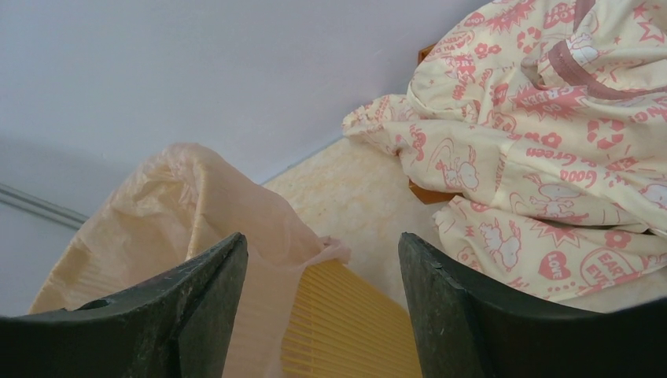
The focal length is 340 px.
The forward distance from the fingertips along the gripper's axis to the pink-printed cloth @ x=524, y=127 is 18 cm.
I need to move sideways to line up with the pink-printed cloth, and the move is 19 cm right.
